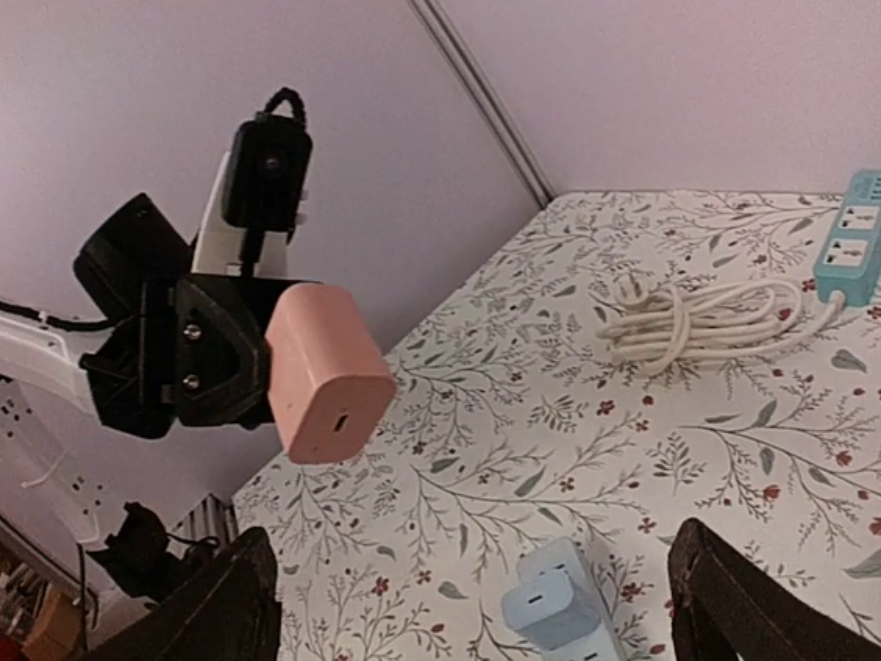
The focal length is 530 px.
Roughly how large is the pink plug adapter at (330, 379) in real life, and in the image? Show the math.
Actual size ~ 5.7 cm
Opposite edges: (326, 285), (335, 462)
Size in pixels = sqrt((335 - 326)**2 + (462 - 285)**2) = 177 px
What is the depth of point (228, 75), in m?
0.65
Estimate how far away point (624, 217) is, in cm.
69.0
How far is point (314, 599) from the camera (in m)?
0.43
